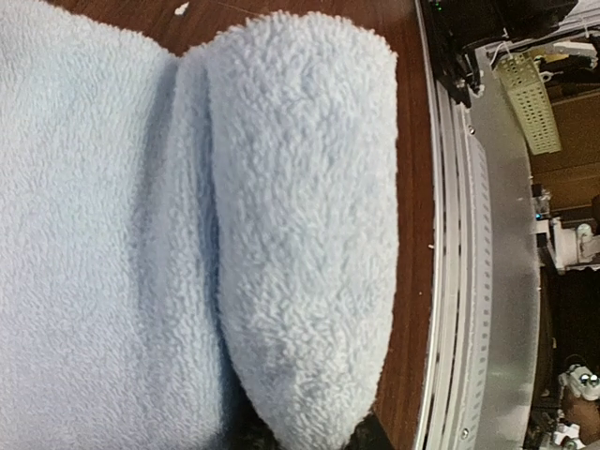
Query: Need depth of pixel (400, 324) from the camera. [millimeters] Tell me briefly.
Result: Roughly 158 mm.
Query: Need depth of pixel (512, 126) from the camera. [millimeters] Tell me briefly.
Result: Roughly 515 mm.
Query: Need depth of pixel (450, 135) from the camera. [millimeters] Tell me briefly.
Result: Roughly 243 mm.
